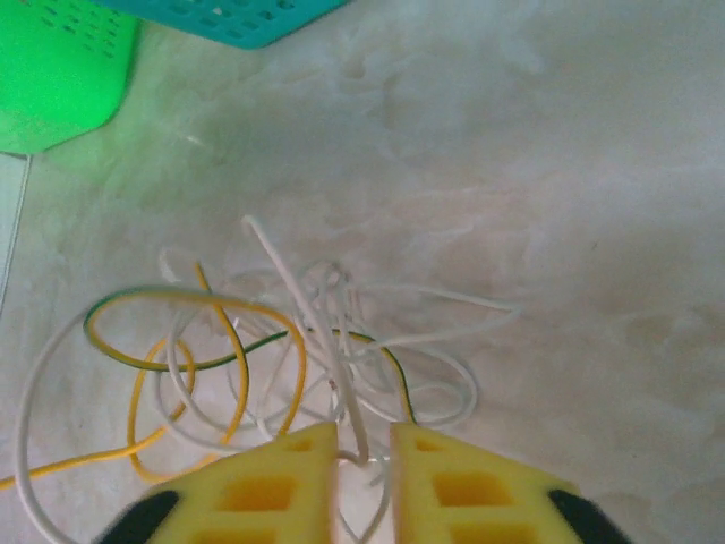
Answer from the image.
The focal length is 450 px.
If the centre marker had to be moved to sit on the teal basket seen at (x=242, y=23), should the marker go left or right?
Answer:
Left.
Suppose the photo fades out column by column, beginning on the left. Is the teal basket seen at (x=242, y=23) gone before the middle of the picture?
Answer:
Yes.
